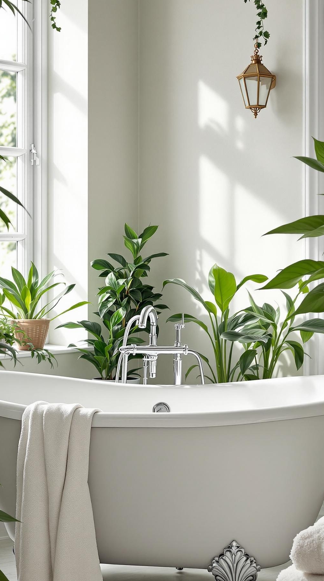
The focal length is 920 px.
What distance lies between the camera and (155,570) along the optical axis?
3.24 m

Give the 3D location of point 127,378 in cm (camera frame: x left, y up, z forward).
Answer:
(16, -40, 412)

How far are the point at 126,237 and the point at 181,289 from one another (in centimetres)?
36

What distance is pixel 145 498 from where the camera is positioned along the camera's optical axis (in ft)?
8.87

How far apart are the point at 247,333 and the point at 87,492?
4.43 ft

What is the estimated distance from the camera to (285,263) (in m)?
3.99

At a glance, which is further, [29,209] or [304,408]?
[29,209]

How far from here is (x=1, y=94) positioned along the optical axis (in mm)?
4273

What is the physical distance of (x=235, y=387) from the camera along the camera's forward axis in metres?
3.43

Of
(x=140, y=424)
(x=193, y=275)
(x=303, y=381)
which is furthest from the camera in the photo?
(x=193, y=275)

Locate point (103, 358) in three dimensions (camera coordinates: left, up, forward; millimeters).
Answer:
(260, -302, 4095)

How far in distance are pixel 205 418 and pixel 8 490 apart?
73 cm

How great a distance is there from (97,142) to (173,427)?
205 cm

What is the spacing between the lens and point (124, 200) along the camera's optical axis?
14.7 feet

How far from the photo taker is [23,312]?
4054 millimetres

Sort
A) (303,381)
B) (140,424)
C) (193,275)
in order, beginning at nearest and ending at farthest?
1. (140,424)
2. (303,381)
3. (193,275)

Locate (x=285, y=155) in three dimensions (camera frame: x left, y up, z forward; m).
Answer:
(-0.53, 0.57, 3.97)

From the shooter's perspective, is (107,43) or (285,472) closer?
(285,472)

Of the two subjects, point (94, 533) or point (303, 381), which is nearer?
point (94, 533)

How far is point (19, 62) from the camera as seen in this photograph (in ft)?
14.2

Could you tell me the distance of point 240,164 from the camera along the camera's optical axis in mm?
4128

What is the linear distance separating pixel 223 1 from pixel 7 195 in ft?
9.10

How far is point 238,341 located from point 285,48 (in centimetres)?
126
